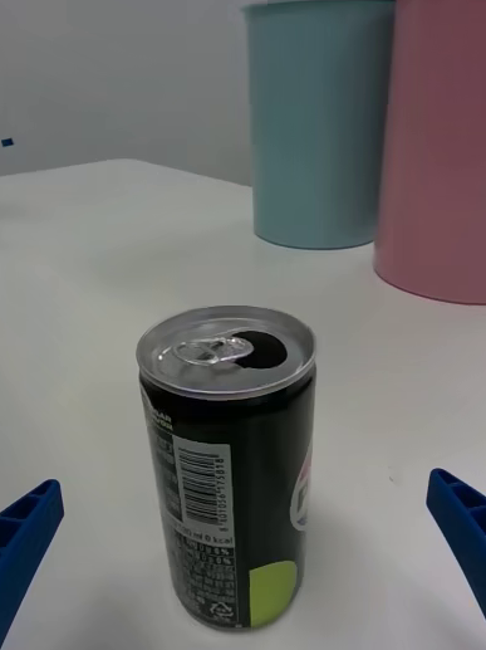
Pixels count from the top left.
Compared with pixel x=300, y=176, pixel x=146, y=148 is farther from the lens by one hundred fourteen centimetres.
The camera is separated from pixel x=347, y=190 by fifty centimetres.
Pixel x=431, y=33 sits thirty-four centimetres from the camera.
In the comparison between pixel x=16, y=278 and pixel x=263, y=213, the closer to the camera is pixel x=16, y=278.
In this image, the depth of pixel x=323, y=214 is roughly fifty-one centimetres.
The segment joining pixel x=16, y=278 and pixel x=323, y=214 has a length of thirty-one centimetres.
